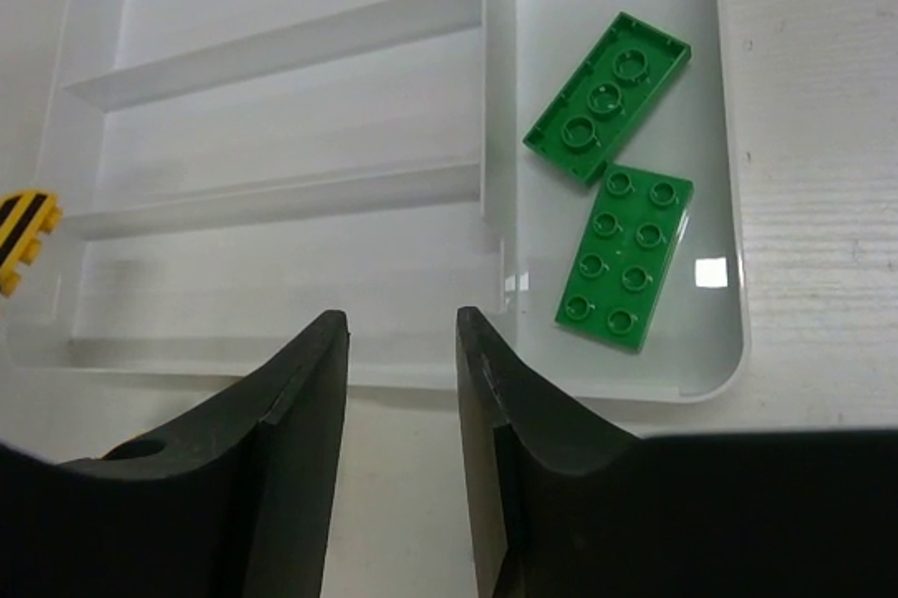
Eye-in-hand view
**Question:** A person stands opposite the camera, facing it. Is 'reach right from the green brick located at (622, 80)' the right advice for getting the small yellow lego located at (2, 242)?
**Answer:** yes

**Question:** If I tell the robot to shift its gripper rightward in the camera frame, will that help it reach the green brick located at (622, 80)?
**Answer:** yes

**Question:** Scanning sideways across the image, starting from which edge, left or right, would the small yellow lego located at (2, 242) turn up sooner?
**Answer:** left

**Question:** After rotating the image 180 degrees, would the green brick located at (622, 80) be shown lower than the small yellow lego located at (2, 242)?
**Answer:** yes

